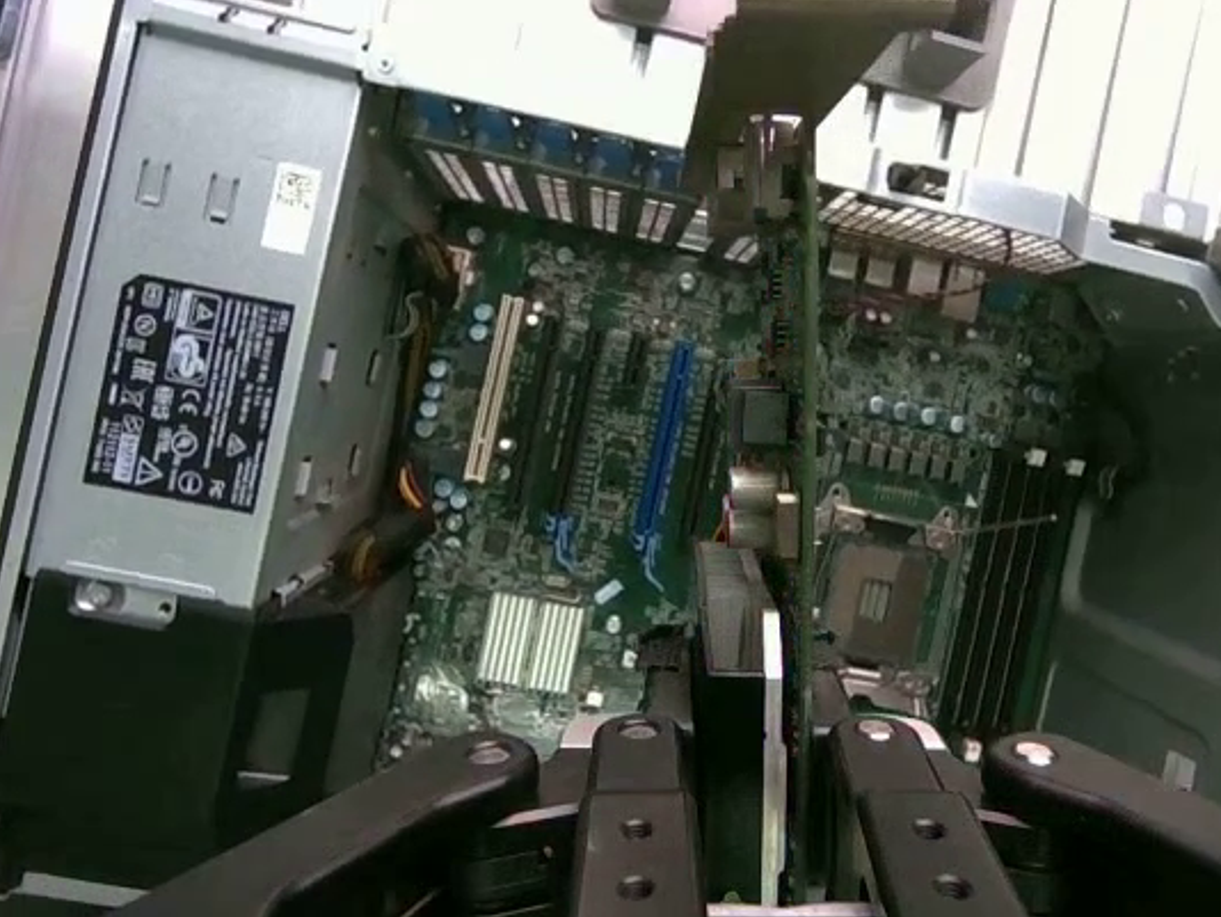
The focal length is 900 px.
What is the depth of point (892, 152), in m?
0.28
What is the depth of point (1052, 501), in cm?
44.1
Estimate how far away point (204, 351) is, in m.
0.27
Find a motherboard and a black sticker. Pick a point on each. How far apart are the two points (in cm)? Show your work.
Motherboard: at (568, 421), depth ≈ 41.9 cm
Black sticker: at (188, 399), depth ≈ 26.6 cm
Difference in the image plane ≈ 9.4 cm
Depth difference = 41.9 − 26.6 = 15.3 cm
Distance = √(difference in the image plane² + depth difference²) = √(9.4² + 15.3²) = 18.0 cm
